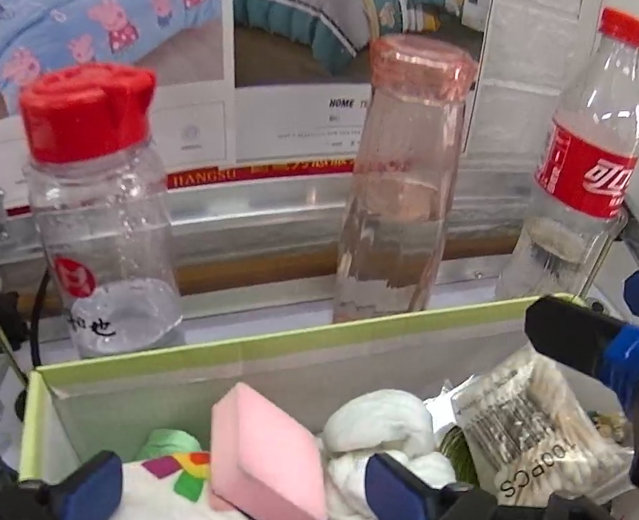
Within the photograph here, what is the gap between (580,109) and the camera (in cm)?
25.8

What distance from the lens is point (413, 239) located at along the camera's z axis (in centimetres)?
27.0

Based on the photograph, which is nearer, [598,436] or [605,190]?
[598,436]

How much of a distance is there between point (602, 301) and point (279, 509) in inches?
14.46

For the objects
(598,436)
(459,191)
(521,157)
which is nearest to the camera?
(598,436)

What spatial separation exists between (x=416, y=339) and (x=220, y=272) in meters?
0.152

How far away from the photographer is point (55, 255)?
0.203 m

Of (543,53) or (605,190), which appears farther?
(543,53)

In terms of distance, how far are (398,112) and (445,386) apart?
141 mm

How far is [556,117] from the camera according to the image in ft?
0.906

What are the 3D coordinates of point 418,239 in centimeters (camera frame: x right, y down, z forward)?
(5.4, -1.2, 27.1)

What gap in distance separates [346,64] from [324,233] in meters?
0.118

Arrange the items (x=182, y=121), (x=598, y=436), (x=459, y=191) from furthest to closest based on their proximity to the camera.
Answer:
(x=459, y=191) → (x=182, y=121) → (x=598, y=436)

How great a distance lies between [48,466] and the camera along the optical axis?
0.531 feet

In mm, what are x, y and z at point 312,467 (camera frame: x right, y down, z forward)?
(-1, 80, 183)

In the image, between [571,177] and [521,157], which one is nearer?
[571,177]

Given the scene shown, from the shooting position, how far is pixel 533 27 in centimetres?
36.2

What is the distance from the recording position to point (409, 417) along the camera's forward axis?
19.5 cm

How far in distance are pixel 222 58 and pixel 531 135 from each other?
0.290m

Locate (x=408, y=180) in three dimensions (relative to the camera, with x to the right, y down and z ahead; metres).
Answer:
(0.047, -0.042, 0.256)

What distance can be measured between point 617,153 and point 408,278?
0.496 ft

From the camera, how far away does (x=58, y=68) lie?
248 mm

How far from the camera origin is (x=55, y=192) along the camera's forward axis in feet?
0.627
